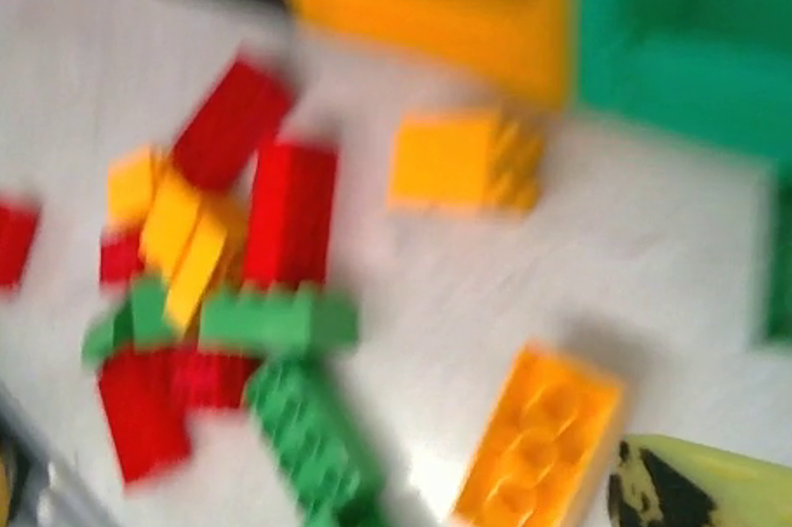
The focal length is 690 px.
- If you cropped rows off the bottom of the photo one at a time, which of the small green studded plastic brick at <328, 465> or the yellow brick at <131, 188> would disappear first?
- The small green studded plastic brick
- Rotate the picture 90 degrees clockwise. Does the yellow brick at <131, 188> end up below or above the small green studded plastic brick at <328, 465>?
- Above
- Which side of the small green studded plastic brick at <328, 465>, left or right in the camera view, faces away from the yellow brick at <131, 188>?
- Right
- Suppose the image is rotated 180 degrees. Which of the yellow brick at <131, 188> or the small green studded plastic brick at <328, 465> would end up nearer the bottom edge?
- The yellow brick
